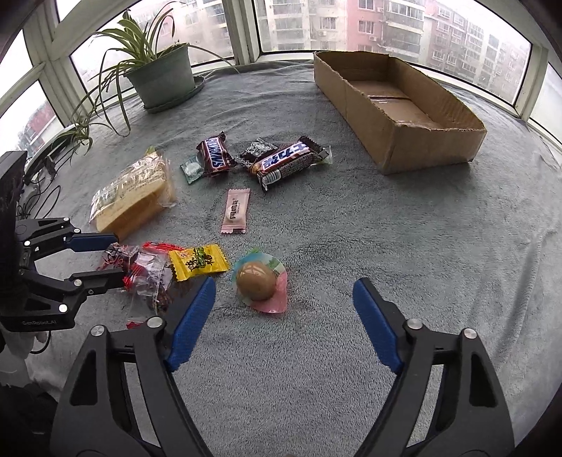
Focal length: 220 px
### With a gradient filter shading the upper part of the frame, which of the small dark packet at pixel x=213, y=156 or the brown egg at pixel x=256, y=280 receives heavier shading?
The small dark packet.

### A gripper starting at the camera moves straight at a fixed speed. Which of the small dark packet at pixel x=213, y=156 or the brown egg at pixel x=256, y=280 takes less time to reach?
The brown egg.

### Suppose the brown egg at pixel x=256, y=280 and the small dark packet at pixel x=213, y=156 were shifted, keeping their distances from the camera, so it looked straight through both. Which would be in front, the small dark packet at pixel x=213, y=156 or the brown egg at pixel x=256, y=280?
The brown egg.

